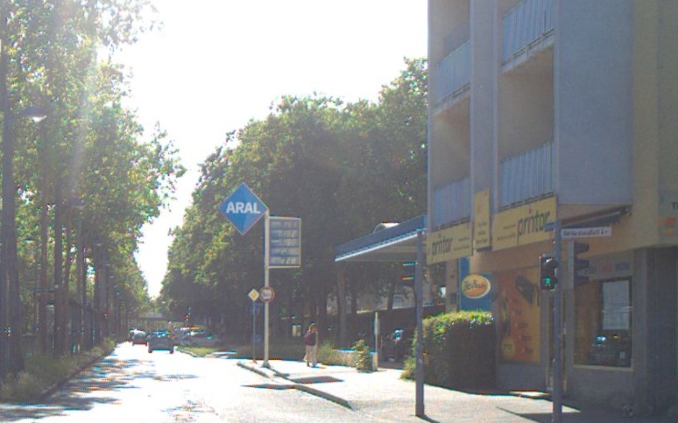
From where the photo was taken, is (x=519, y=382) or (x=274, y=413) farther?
(x=519, y=382)

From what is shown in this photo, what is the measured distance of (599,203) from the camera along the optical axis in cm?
2891

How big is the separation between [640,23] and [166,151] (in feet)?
155

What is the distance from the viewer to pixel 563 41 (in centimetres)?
2775

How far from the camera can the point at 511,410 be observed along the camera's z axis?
27.6 m

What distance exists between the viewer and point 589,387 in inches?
1194

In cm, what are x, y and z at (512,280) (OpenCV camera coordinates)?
(425, 164, 3565)

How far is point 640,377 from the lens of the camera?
27.7m

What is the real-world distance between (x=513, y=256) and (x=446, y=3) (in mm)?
6931

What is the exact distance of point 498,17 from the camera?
31.7 metres

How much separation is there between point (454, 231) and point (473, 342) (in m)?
3.91

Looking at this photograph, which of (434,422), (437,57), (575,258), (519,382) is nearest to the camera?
(434,422)

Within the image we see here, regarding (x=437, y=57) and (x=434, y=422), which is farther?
(x=437, y=57)

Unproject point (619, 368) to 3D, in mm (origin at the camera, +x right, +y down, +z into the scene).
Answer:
(5493, 2967, 28675)

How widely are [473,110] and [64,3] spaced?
994cm

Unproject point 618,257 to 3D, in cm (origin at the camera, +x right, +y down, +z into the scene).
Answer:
(549, 90, 2889)

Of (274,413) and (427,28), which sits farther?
(427,28)

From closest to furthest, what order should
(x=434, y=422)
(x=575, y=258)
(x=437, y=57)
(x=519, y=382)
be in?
(x=434, y=422) → (x=575, y=258) → (x=519, y=382) → (x=437, y=57)

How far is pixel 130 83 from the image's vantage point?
197ft

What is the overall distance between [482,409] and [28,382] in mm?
10133

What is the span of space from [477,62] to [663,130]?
24.7 feet

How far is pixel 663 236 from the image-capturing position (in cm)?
2663

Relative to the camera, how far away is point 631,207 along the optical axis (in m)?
27.7
